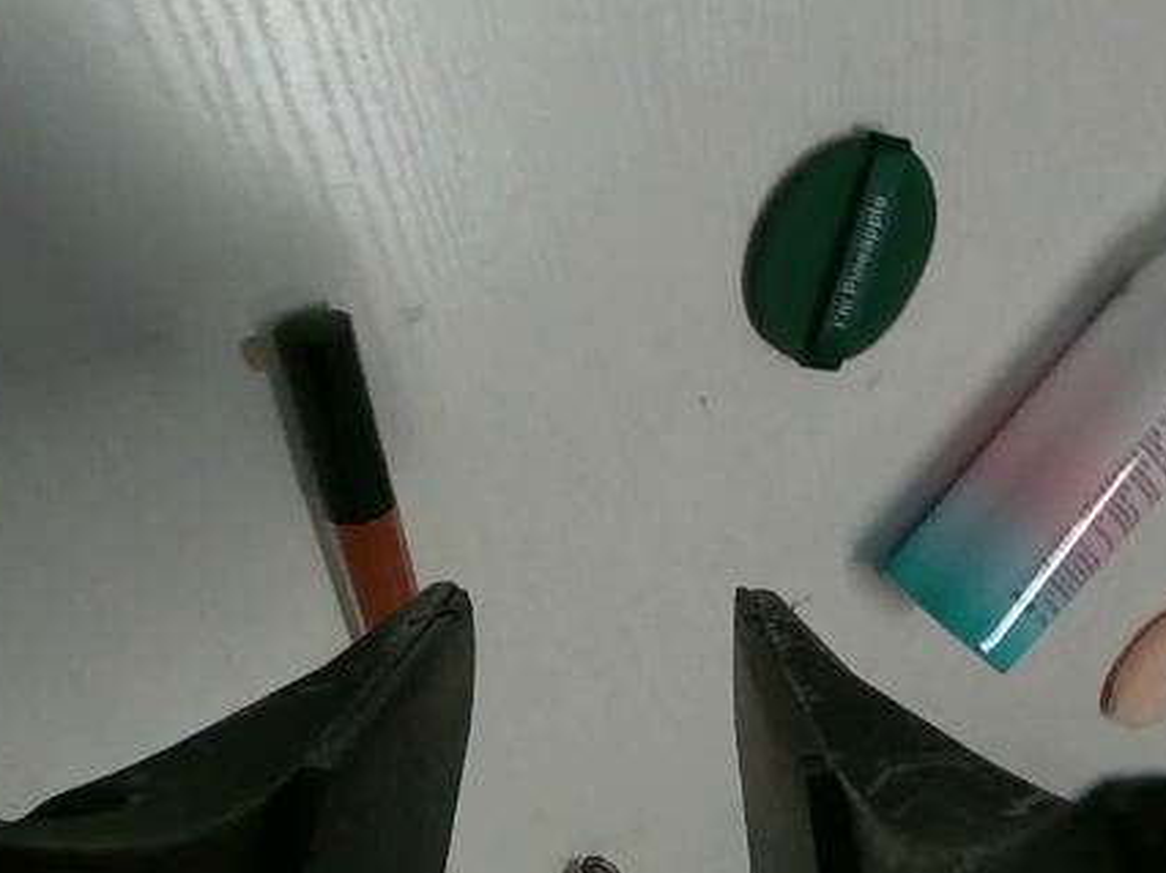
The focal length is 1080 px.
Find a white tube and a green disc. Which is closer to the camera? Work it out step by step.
White tube: at (1098, 466), depth ≈ 28.1 cm
Green disc: at (841, 247), depth ≈ 23.4 cm
Comparison: 23.4 < 28.1
Closer: green disc
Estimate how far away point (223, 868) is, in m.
0.060
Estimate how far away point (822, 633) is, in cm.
31.7
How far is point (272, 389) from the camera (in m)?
0.190
